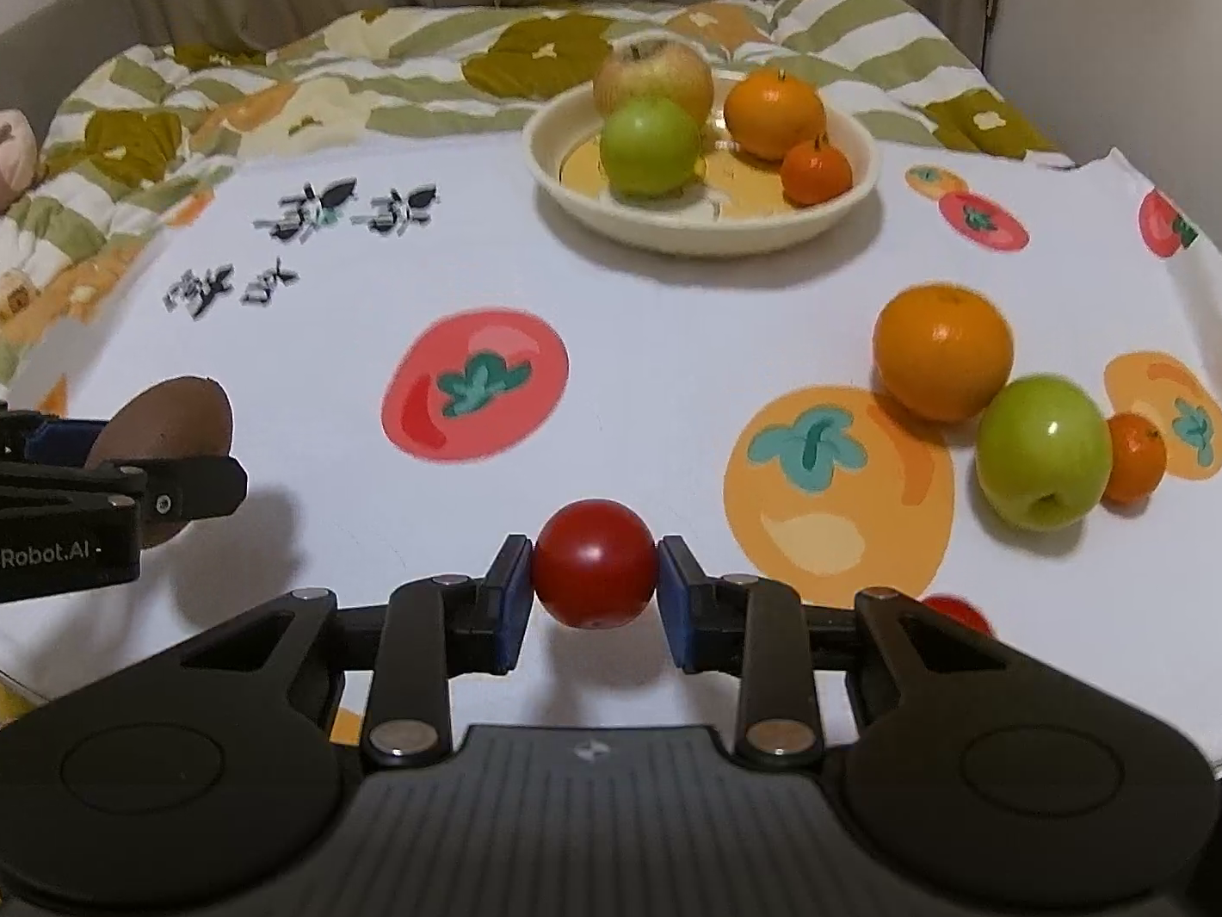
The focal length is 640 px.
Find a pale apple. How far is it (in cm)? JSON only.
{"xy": [1045, 457], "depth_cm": 16.9}
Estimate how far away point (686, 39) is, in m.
0.853
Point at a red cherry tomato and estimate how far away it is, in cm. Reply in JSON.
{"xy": [595, 554], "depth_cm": 13.0}
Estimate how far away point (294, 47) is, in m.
1.243
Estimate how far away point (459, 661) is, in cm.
9.5
